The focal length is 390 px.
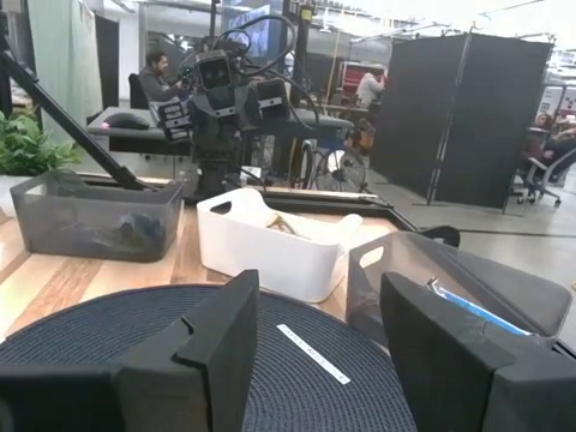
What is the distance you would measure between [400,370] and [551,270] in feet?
11.13

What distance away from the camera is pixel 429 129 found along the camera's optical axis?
3.88m

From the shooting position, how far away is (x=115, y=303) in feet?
1.34

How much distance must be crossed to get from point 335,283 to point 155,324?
22.3 cm

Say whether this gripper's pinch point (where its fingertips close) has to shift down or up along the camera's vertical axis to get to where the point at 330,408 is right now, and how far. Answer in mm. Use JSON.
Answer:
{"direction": "down", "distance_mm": 135}

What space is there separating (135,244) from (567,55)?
5254 mm

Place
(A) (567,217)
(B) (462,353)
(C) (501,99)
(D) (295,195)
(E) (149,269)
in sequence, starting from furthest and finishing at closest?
(A) (567,217)
(C) (501,99)
(D) (295,195)
(E) (149,269)
(B) (462,353)

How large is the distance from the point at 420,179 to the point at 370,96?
1182 mm

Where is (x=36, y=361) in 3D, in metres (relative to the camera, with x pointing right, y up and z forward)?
(-0.208, -0.121, 0.318)

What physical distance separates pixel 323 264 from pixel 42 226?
350mm

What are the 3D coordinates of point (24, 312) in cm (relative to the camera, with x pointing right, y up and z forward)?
(-25.8, -9.5, 37.7)

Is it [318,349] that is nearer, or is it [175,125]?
[318,349]

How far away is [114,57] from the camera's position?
13.574ft

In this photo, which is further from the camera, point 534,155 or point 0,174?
point 534,155

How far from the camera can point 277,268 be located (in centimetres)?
46.3

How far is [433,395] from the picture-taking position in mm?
77

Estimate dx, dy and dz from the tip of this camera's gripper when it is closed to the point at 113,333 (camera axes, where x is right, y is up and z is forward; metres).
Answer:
(-0.173, -0.091, 0.253)

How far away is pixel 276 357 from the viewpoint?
1.187 feet

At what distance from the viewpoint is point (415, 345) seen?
0.08m

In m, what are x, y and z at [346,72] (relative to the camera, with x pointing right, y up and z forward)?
(0.662, 1.631, 4.455)

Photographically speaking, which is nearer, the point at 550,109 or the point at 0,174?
the point at 0,174

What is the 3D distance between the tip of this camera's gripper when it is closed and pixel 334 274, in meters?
0.37

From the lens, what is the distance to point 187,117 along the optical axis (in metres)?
0.57

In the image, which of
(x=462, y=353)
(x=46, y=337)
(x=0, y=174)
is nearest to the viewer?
(x=462, y=353)

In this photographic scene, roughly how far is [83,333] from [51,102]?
45.9 centimetres

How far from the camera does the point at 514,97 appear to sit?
11.908ft

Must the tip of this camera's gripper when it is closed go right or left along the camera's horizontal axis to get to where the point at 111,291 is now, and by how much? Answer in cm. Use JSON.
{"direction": "left", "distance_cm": 20.7}
